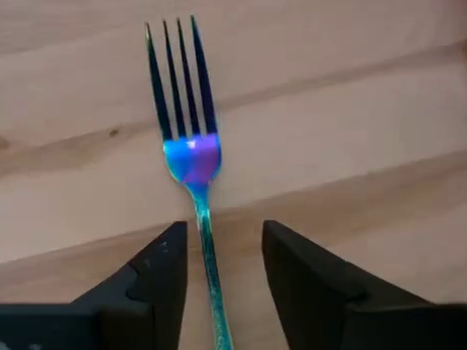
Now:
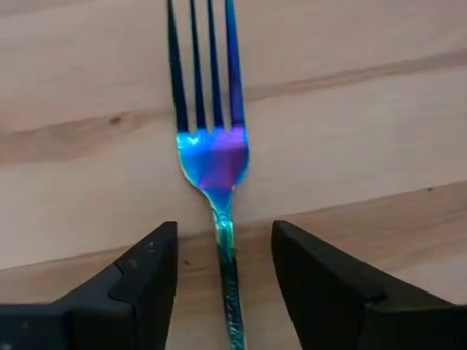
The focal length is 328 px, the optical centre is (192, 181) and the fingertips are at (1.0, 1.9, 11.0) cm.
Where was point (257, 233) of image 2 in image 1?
[229, 218]
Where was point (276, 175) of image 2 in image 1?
[245, 169]
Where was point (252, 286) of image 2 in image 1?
[228, 259]
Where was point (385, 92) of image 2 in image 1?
[333, 97]
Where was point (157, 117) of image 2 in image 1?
[147, 128]
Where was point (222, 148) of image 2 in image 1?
[200, 151]
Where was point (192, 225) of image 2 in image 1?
[178, 213]
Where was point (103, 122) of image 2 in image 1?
[105, 134]
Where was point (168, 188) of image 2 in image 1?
[158, 185]
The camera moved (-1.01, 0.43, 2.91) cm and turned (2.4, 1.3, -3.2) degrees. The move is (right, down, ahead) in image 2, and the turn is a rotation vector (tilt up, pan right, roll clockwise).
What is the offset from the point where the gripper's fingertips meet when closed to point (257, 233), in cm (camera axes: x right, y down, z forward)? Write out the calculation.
Match in image 1: (229, 218)
Lens distortion: small
With the camera's turn undone = (229, 218) rotated by (-2.4, -1.3, 3.2) degrees = (219, 234)
Shift in x = 219 - 257 = -38 px
Pixels from centre = 219 - 192 = 27 px
Depth = (focal length × move right - pixels from centre × move ahead) / shift = (328 × (-1.01) - 27 × 2.91) / (-38) = (-331.28 - 78.57) / (-38) = -409.85 / (-38) = 10.8 cm
Right of the camera = (x - centre x) × depth / focal length = (257 - 192) × 10.8 / 328 = 2.1 cm
Down from the camera = (y - centre y) × depth / focal length = (233 - 181) × 10.8 / 328 = 1.7 cm
From the fingertips = (right, down, depth) - fingertips = (2.1, 1.7, 10.8) - (1.0, 1.9, 11.0) = (1.1, -0.2, -0.2) cm
Would the fingertips close on that exact spot? yes
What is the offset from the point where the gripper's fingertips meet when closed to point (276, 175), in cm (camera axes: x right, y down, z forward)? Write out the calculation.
Match in image 1: (245, 169)
Lens distortion: small
With the camera's turn undone = (245, 169) rotated by (-2.4, -1.3, 3.2) degrees = (238, 186)
Shift in x = 238 - 276 = -38 px
Pixels from centre = 238 - 192 = 46 px
Depth = (focal length × move right - pixels from centre × move ahead) / shift = (328 × (-1.01) - 46 × 2.91) / (-38) = (-331.28 - 133.86) / (-38) = -465.14 / (-38) = 12.2 cm
Right of the camera = (x - centre x) × depth / focal length = (276 - 192) × 12.2 / 328 = 3.1 cm
Down from the camera = (y - centre y) × depth / focal length = (175 - 181) × 12.2 / 328 = -0.2 cm
From the fingertips = (right, down, depth) - fingertips = (3.1, -0.2, 12.2) - (1.0, 1.9, 11.0) = (2.1, -2.1, 1.2) cm
Would the fingertips close on that exact spot? no
